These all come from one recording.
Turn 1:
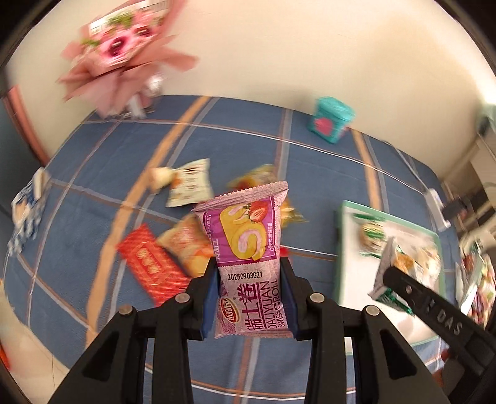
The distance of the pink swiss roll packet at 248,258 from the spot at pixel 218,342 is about 165 millimeters.
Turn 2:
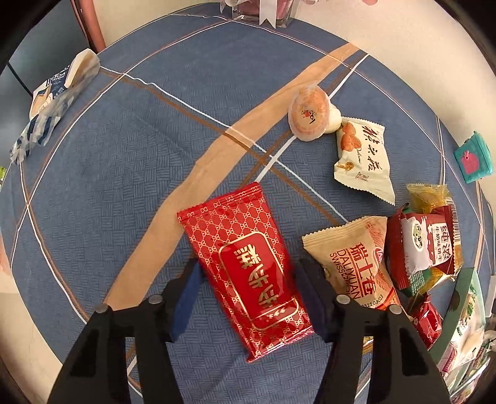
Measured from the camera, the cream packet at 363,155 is 131 millimeters away.
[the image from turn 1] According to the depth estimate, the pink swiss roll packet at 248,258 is 102 millimeters from the camera.
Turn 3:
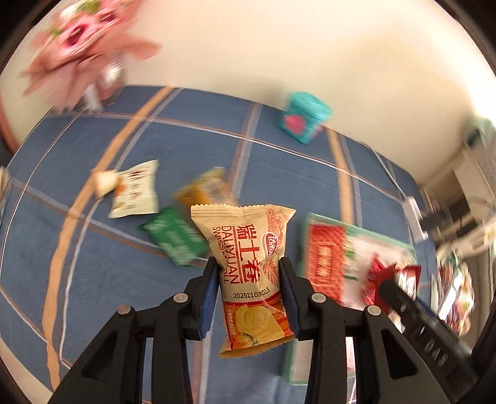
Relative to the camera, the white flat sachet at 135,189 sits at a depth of 224 millimeters.
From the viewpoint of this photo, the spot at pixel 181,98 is 358 millimeters away.
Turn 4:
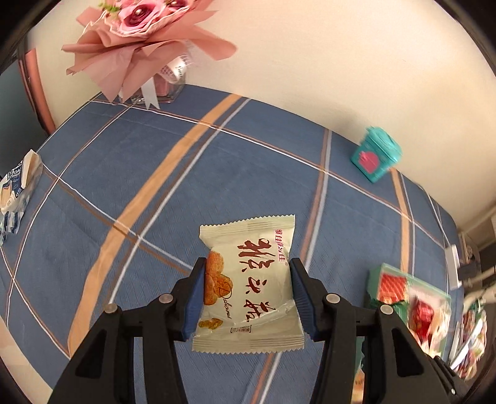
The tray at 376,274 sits 211 millimeters from the camera.
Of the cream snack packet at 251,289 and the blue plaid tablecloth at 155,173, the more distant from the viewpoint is the blue plaid tablecloth.
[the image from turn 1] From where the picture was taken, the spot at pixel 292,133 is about 391 millimeters away.
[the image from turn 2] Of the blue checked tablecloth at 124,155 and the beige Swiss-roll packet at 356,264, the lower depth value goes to the beige Swiss-roll packet.
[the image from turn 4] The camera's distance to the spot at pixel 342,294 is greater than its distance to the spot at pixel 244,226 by 89 millimeters.
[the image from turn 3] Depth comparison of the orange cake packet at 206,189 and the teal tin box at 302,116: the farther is the teal tin box.
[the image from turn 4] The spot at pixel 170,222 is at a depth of 221 millimeters.
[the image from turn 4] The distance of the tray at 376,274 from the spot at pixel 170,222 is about 283 millimeters.
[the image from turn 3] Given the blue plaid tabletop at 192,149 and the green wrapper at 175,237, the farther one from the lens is the blue plaid tabletop.
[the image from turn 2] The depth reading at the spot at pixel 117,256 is 116 millimeters.
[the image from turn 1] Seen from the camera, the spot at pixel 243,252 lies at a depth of 103 millimeters.
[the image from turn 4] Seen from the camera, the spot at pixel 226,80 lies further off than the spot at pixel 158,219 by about 148 millimeters.
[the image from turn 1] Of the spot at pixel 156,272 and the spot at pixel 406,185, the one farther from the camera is the spot at pixel 406,185.
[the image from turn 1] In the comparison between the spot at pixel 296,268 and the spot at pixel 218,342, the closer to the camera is the spot at pixel 218,342.
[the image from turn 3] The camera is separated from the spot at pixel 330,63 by 296 millimeters.
